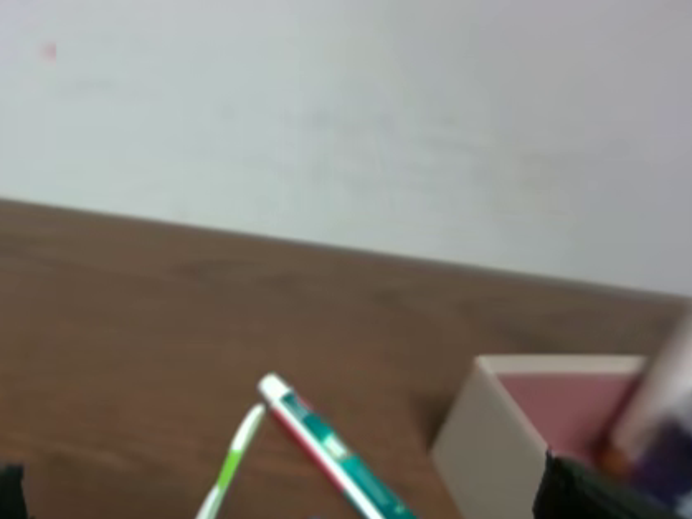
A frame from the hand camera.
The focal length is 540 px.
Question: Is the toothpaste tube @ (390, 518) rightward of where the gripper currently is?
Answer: Yes

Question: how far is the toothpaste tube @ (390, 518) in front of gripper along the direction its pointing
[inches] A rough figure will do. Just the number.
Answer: 6

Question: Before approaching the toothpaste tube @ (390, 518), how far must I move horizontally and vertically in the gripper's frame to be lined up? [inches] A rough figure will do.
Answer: right: 3; down: 7

